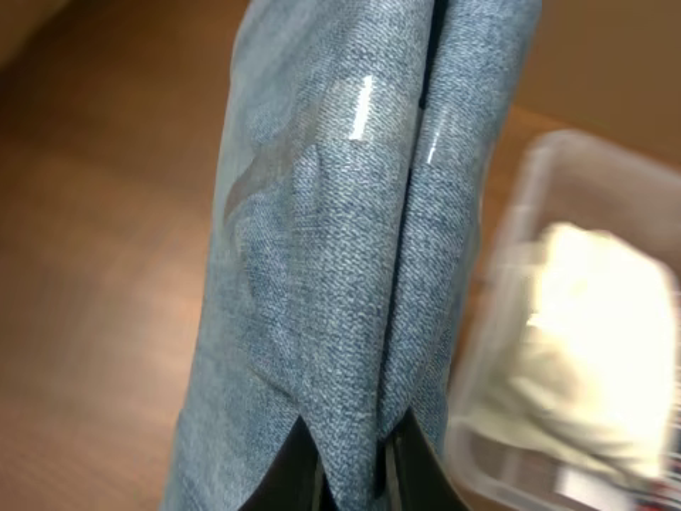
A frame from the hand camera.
The surface at (24, 415) sits 39cm from the camera.
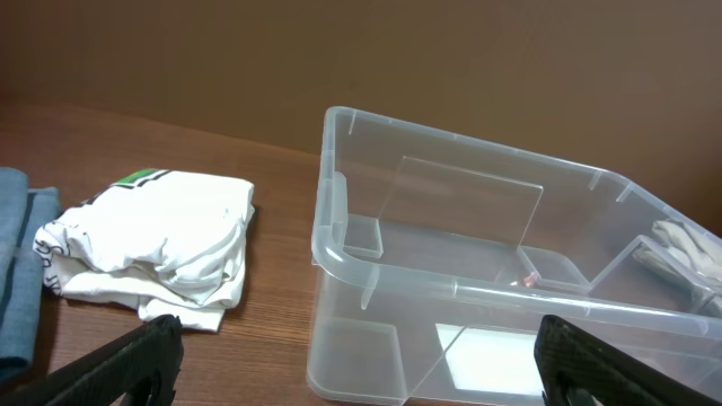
The surface at (546, 28) sits 53cm from the camera.
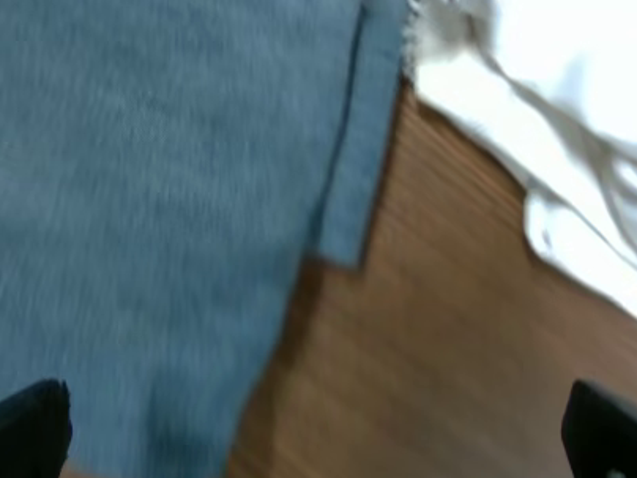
The surface at (431, 295) sits 19cm from the camera.
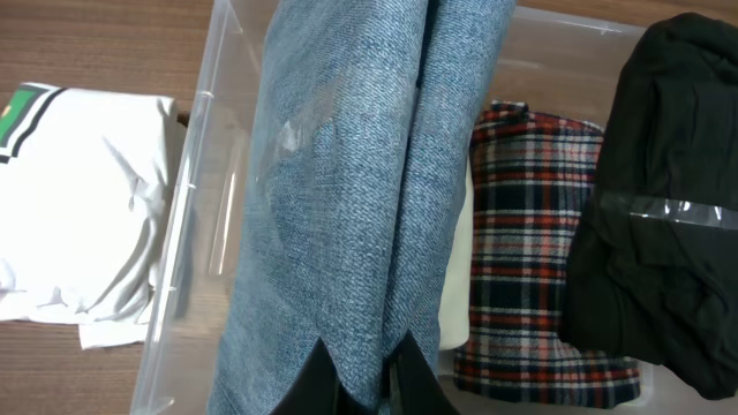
The surface at (129, 315) sits 28cm from the camera.
